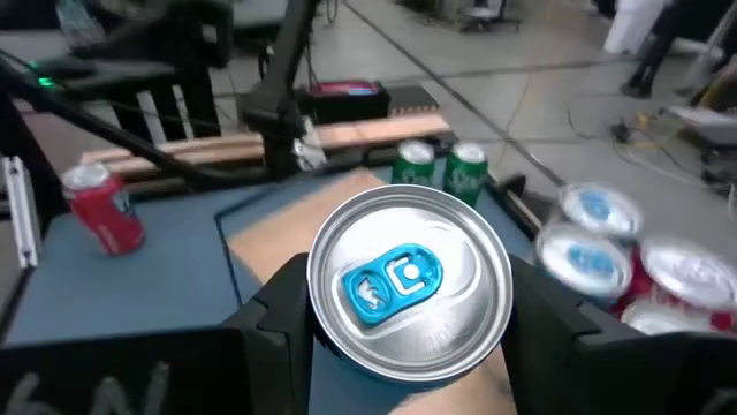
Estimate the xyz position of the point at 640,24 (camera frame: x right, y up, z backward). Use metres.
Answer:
(2.721, 1.870, -3.718)

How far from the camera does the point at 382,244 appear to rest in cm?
9.6

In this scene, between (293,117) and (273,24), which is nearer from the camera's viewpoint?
(293,117)

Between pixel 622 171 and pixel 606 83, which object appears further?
pixel 606 83

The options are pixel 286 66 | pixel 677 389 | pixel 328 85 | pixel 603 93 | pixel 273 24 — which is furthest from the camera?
pixel 603 93

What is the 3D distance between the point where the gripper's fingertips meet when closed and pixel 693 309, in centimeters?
19.9

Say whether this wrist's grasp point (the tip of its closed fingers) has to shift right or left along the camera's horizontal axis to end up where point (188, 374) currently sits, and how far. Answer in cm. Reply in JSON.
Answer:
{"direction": "left", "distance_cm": 3.0}

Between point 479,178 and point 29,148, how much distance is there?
65.7cm

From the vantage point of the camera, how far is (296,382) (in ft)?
0.25

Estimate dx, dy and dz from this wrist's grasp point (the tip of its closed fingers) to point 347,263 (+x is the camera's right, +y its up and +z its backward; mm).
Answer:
(-17, 5, 16)

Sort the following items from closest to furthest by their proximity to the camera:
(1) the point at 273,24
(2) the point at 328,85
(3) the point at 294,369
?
1. (3) the point at 294,369
2. (1) the point at 273,24
3. (2) the point at 328,85

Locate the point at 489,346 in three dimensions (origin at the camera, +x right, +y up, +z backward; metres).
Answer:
(0.026, -0.030, -0.082)

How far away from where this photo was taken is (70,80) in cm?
80.9

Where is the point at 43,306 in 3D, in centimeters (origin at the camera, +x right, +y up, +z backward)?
(-41.8, -12.2, -46.7)

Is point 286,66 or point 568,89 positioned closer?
point 286,66

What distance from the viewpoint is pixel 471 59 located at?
11.877ft

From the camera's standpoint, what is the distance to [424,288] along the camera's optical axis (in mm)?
90

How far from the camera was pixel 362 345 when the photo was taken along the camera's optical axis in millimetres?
84

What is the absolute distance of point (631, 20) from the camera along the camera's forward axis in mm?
3705

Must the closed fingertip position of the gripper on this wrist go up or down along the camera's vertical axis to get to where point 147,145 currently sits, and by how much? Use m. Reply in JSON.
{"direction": "up", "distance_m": 0.118}

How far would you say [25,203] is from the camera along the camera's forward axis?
51.3 cm

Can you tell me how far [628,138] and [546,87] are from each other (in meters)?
0.90

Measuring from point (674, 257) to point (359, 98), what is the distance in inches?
78.32

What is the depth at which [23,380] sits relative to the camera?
0.116 feet

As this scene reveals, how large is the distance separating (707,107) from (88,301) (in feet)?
12.44

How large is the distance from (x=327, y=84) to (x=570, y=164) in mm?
1563

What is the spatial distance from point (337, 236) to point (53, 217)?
68.9cm
